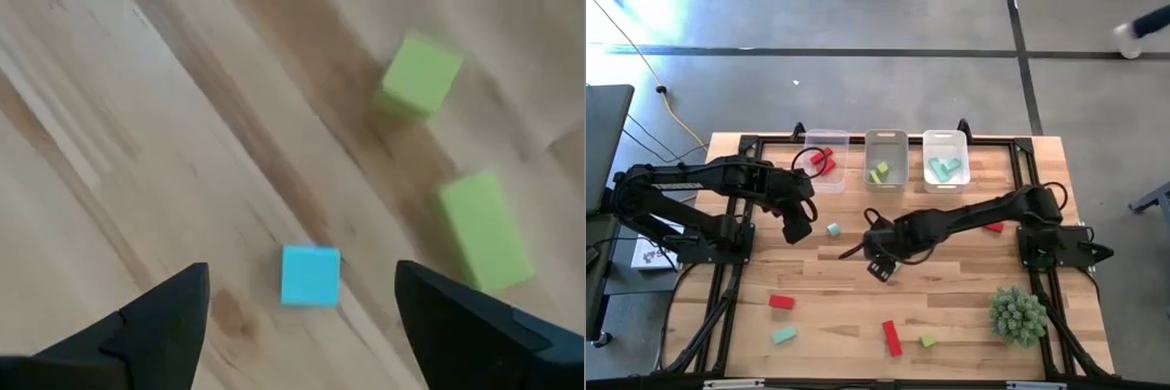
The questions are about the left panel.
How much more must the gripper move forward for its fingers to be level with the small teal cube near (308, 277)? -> 3.3 in
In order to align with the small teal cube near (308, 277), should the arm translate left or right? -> right
